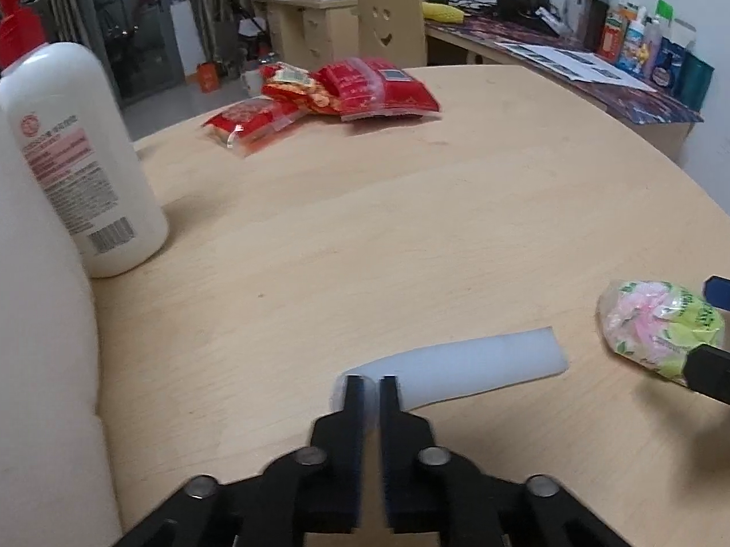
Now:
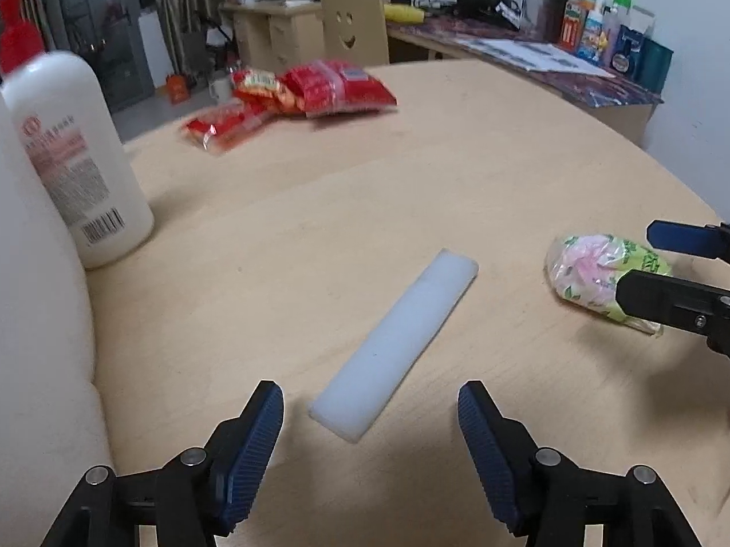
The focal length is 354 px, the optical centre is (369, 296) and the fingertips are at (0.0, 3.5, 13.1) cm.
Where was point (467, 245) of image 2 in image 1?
[510, 280]
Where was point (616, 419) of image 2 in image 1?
[658, 481]
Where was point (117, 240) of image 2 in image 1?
[126, 251]
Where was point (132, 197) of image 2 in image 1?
[144, 204]
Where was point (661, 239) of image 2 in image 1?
[717, 297]
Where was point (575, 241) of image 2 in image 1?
[632, 288]
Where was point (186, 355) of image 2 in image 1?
[197, 393]
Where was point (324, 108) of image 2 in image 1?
[362, 110]
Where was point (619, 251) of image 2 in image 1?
[676, 303]
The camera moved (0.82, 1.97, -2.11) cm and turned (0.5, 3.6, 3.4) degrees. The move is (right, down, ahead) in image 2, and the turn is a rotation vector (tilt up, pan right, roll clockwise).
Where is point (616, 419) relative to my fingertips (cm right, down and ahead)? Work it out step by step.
Same point in image 1: (658, 481)
Lens distortion: too large to triangulate
Estimated depth ≈ 13.1 cm
Right of the camera ≈ 11.8 cm
Down from the camera ≈ 5.9 cm
From the fingertips = (right, down, depth) - fingertips = (11.8, 5.9, 13.1) - (0.0, 3.5, 13.1) = (11.8, 2.4, 0.0) cm
If I closed now, would that point be between the fingertips? no
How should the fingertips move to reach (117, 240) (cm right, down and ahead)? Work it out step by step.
Same point in image 1: (126, 251)
Lens distortion: too large to triangulate
Estimated depth ≈ 18.1 cm
Right of the camera ≈ -16.1 cm
Down from the camera ≈ -3.5 cm
From the fingertips = (right, down, depth) - fingertips = (-16.1, -3.5, 18.1) - (0.0, 3.5, 13.1) = (-16.1, -7.0, 5.0) cm
If I closed now, would that point be between the fingertips? no
